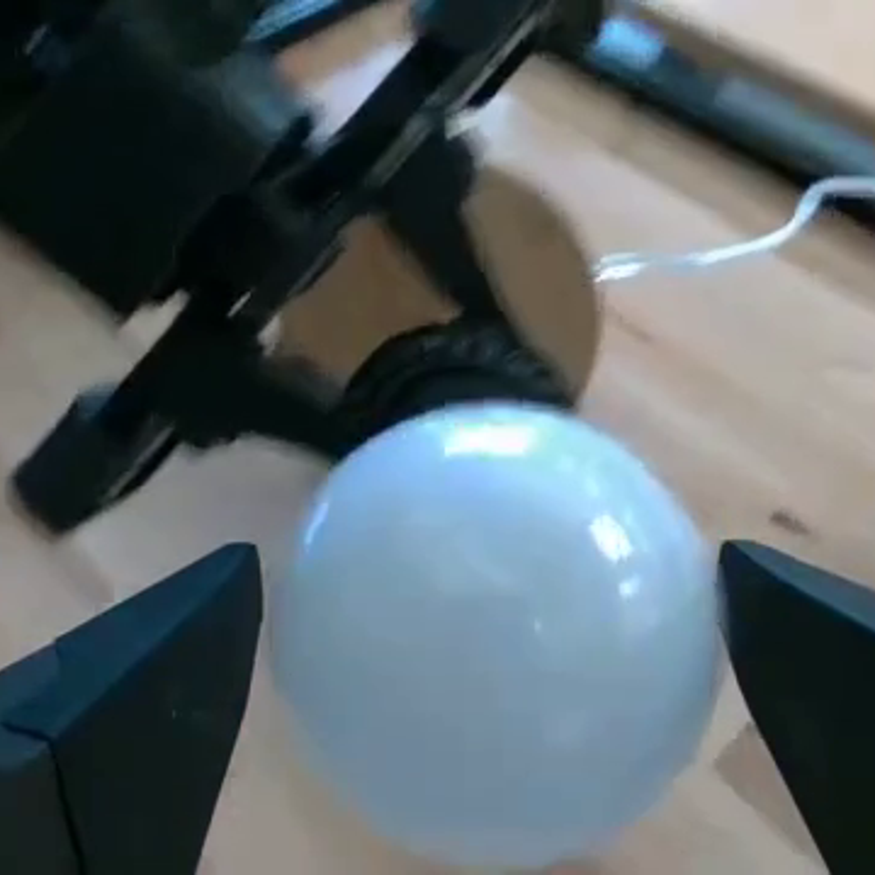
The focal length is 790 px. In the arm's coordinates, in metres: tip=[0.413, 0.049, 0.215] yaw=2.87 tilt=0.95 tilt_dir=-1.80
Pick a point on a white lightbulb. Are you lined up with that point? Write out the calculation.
White lightbulb: at (497, 635)
Spot straight below the gripper: (496, 573)
Gap right in the image ~ -0.002 m
Gap up in the image ~ -0.013 m
Image right, in the arm's axes = (cos(yaw), sin(yaw)) = (cos(2.87), sin(2.87)) = (-0.963, 0.268)
Image up, in the arm's axes = (-sin(yaw), cos(yaw)) = (-0.268, -0.963)
Move = gap right * image right + gap up * image up = -0.002 * (-0.963, 0.268) + (-0.013) * (-0.268, -0.963) = (0.005, 0.012) m
New position = tip + move = (0.413, 0.049) + (0.005, 0.012) = (0.418, 0.061) m
Length of the move = sqrt(0.005**2 + 0.012**2) = 0.013 m
Lined up (within 0.02 m)? 0.013 < 0.02, so yes
